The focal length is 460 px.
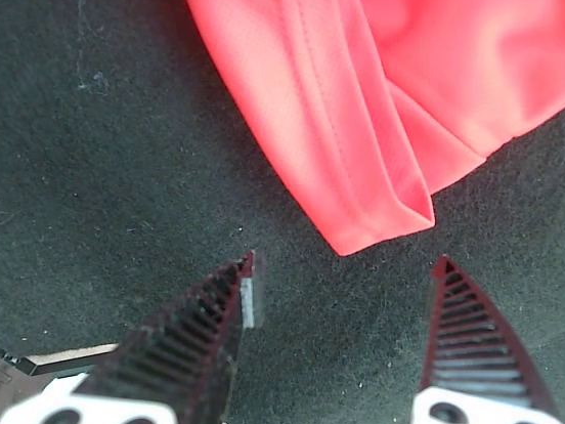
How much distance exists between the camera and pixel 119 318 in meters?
0.209

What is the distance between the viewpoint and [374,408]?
232mm

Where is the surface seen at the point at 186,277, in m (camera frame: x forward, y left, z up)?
(0.200, 0.041, -0.028)

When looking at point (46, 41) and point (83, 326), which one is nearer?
point (46, 41)

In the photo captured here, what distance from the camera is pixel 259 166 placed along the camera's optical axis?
0.588ft

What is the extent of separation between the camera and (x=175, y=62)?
163 millimetres

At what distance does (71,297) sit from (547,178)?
0.203 m

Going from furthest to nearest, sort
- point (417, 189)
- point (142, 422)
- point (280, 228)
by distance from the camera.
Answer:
point (280, 228), point (417, 189), point (142, 422)

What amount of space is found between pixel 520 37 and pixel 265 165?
3.80 inches

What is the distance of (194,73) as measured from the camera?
6.49 inches

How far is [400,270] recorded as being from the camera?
198 mm

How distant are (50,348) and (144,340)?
0.493 ft

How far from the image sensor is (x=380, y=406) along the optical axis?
0.231 meters

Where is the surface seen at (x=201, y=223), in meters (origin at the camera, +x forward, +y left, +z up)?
(0.190, 0.033, -0.005)

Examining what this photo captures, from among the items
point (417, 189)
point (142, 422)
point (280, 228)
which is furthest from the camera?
point (280, 228)

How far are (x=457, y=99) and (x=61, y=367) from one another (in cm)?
20.6

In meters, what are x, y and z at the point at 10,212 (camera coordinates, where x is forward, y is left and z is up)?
(0.188, 0.110, 0.000)

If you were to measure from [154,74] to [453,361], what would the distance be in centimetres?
13.4

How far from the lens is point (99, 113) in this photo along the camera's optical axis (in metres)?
0.171

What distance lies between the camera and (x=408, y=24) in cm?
15.0

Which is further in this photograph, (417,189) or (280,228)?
(280,228)

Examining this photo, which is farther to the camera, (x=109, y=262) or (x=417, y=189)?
(x=109, y=262)

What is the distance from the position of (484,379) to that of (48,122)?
0.164 metres
